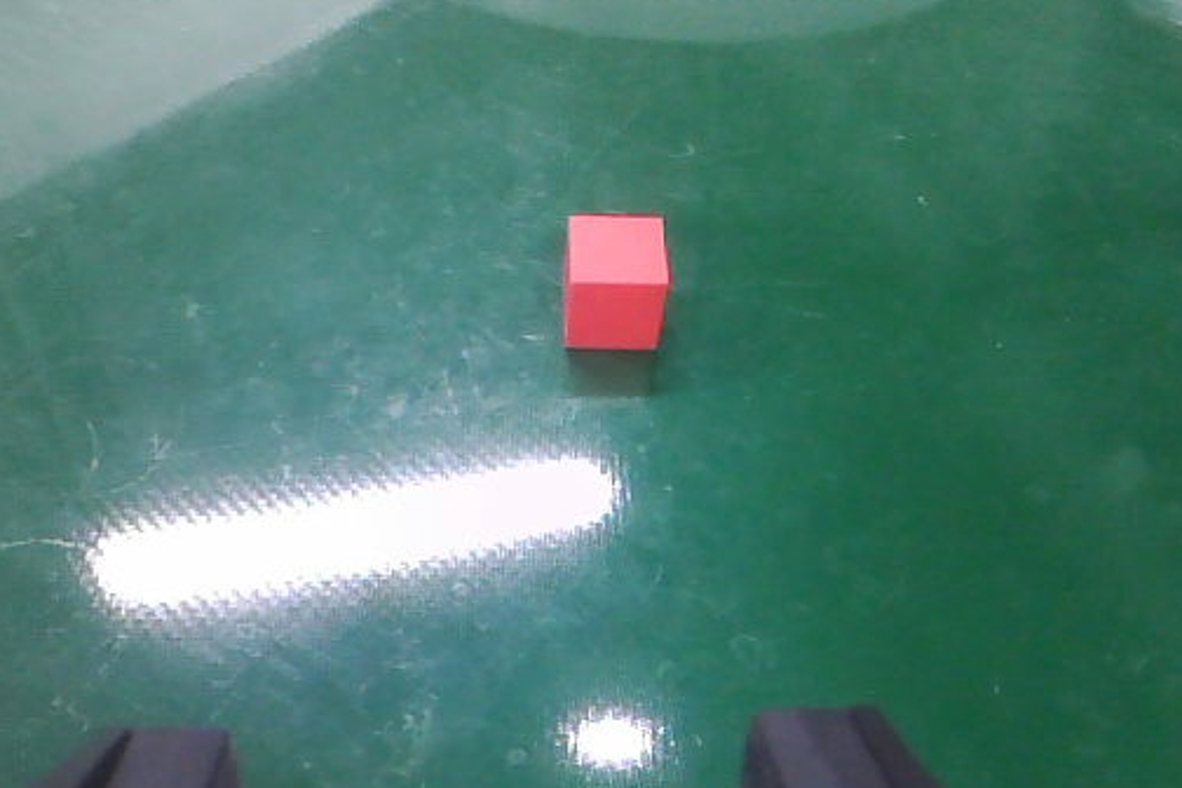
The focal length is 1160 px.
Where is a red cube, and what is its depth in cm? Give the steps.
Position in the image: (615, 252)
Endpoints: (617, 214), (617, 348)
Size in the image = 348 - 214 = 134 px
True size ≈ 4.8 cm
Depth = focal length × true size / size in the image = 1160 × 4.8 / 134 = 41.6 cm
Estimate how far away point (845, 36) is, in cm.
54.7
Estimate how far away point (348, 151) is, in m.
0.50
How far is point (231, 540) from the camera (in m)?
0.38
